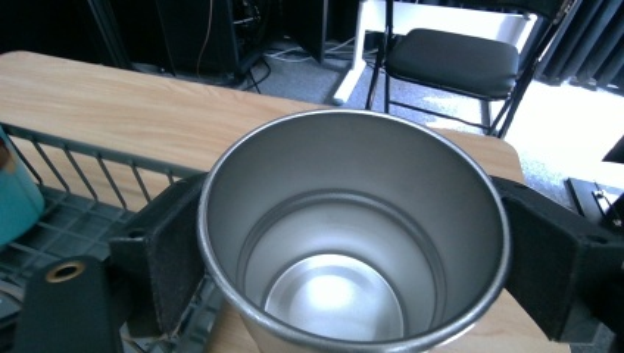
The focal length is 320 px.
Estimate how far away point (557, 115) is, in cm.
160.2
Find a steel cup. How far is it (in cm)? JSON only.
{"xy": [353, 236], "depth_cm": 12.8}
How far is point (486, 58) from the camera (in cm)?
98.0
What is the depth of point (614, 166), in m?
1.32
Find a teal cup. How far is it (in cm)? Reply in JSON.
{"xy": [16, 193], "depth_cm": 21.0}
